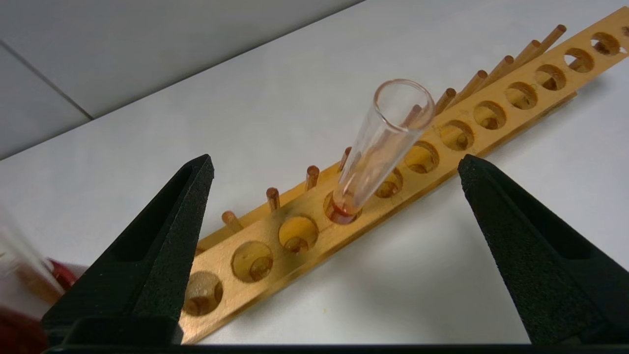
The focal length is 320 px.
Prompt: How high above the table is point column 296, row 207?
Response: 8.8 centimeters

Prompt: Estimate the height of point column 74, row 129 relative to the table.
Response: 0.0 centimeters

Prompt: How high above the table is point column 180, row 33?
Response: 5.0 centimeters

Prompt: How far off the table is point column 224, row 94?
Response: 0.0 centimeters

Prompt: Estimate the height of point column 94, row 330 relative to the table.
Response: 19.5 centimeters

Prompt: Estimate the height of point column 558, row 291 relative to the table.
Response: 18.7 centimeters

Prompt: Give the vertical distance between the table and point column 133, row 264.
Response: 18.5 centimeters

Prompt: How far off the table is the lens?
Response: 26.3 centimeters

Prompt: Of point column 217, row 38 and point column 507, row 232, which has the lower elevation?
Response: point column 217, row 38

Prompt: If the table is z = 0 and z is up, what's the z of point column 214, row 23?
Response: 4.6 centimeters

